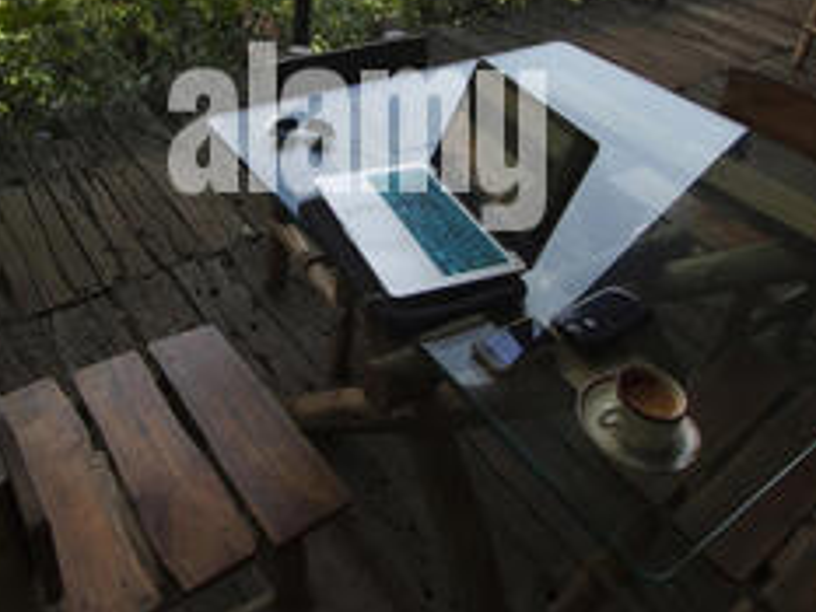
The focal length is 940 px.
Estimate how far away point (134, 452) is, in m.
1.212
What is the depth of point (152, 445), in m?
1.224
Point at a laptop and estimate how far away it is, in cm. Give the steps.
Pixel: (453, 197)
Opposite edges: (344, 260), (586, 134)
Size in pixels = sqrt((586 - 344)**2 + (260 - 134)**2) = 273 px
Actual size ~ 38.1 cm
Depth = focal length * actual size / size in pixels = 940 * 38.1 / 273 = 131.2 cm
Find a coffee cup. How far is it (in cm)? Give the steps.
Pixel: (646, 407)
Opposite edges: (628, 365), (663, 452)
Size in pixels = sqrt((663 - 628)**2 + (452 - 365)**2) = 94 px
Actual size ~ 10.5 cm
Depth = focal length * actual size / size in pixels = 940 * 10.5 / 94 = 105.0 cm
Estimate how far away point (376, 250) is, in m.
1.254
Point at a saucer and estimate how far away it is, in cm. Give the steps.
Pixel: (621, 449)
Opposite edges: (579, 407), (688, 466)
Size in pixels = sqrt((688 - 579)**2 + (466 - 407)**2) = 124 px
Actual size ~ 14.5 cm
Depth = focal length * actual size / size in pixels = 940 * 14.5 / 124 = 109.9 cm
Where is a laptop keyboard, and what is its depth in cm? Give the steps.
Pixel: (439, 225)
Opposite edges: (376, 176), (488, 267)
Size in pixels = sqrt((488 - 376)**2 + (267 - 176)**2) = 144 px
Actual size ~ 19.7 cm
Depth = focal length * actual size / size in pixels = 940 * 19.7 / 144 = 128.6 cm
